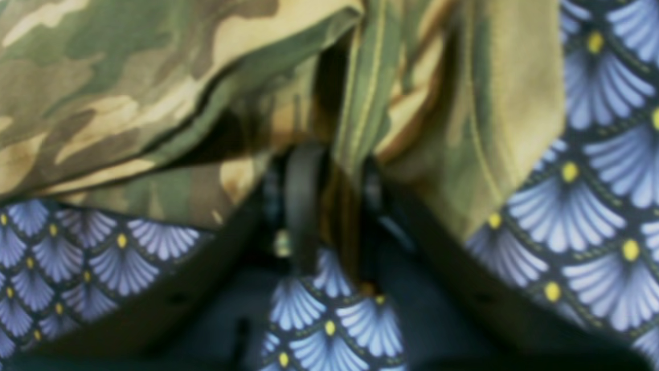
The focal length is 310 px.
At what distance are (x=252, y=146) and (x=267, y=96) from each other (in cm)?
1.9

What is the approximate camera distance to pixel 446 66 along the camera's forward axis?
0.094 meters

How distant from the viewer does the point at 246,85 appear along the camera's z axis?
110mm

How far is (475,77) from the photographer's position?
0.091 m

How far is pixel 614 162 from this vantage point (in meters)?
0.094

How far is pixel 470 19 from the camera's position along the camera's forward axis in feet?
0.296

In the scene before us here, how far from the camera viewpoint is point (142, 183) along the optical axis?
0.124 metres

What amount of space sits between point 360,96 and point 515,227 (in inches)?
2.60

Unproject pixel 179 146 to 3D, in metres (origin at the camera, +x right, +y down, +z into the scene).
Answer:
(-0.056, -0.014, 0.117)

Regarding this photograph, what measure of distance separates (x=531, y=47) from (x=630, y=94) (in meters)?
0.035

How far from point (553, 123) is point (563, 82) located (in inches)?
0.48

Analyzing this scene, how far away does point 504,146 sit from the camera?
0.091 meters

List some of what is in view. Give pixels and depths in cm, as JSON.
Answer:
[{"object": "shirt", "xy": [368, 117], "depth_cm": 9.9}]

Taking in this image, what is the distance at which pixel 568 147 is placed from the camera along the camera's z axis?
0.095 meters

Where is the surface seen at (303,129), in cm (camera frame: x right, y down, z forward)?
(-0.9, -1.9, 11.0)
